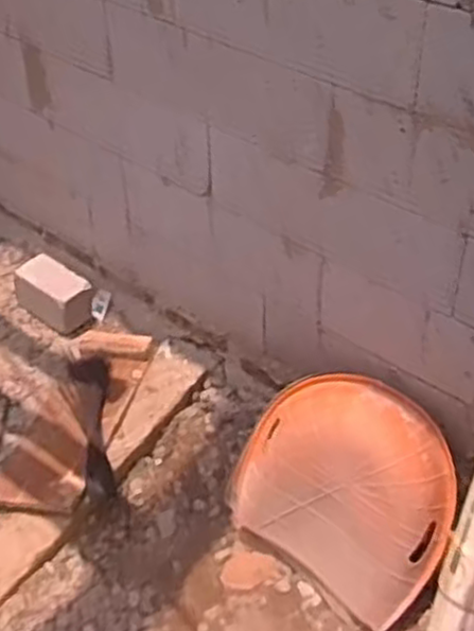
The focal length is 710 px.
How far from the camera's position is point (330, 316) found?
157.7 cm

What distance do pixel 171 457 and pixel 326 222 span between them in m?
0.773

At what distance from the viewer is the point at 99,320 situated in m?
2.207

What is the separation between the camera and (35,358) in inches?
82.61

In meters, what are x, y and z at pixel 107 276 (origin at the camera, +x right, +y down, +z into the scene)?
(-0.363, -0.133, 2.180)

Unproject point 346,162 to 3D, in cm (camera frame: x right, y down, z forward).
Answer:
(20.0, -28.1, 128.2)

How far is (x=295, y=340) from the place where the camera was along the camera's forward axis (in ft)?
5.620

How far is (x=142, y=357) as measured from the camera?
2.022 metres

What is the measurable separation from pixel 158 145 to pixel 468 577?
1082 millimetres

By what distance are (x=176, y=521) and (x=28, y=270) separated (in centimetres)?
84.0

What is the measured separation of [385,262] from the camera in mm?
1368

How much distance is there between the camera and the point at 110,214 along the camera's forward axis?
199.1 centimetres

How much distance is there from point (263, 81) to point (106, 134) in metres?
0.617

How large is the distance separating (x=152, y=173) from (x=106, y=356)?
0.527 m

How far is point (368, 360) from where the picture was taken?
5.122ft

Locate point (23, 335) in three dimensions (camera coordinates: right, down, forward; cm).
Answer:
(-56.9, 2.6, 215.2)

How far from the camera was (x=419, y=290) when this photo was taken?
1343mm
